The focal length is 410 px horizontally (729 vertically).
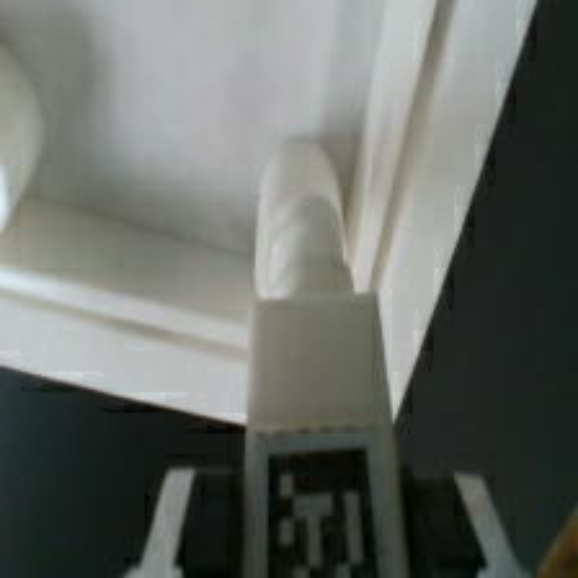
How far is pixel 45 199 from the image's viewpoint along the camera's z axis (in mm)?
158

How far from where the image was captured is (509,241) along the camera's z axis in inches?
6.99

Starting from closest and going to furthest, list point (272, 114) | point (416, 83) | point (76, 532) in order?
point (416, 83)
point (272, 114)
point (76, 532)

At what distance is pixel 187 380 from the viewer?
0.163 metres

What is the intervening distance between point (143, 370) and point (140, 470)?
79 mm

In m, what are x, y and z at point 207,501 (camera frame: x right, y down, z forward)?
(-0.016, 0.023, 0.076)

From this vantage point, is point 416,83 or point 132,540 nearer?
point 416,83

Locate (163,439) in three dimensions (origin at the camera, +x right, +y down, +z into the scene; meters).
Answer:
(-0.069, 0.046, 0.217)

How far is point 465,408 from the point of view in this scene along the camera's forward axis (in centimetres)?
21.5

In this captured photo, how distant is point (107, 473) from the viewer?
0.225m

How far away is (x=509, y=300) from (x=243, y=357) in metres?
0.124

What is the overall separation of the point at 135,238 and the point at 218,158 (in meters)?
0.037

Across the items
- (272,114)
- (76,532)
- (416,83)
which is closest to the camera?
(416,83)

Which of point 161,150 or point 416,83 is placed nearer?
point 416,83

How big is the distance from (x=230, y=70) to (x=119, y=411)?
0.398ft

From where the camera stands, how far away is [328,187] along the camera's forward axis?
0.486 ft

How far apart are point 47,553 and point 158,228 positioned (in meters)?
0.168

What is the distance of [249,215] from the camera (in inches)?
6.43

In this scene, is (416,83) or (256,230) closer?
(416,83)

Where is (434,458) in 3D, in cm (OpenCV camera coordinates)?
(7.9, 5.5, 22.8)

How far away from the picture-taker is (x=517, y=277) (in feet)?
0.607

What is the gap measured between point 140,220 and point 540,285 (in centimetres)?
17.6

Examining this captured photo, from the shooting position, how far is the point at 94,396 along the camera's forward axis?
0.669ft
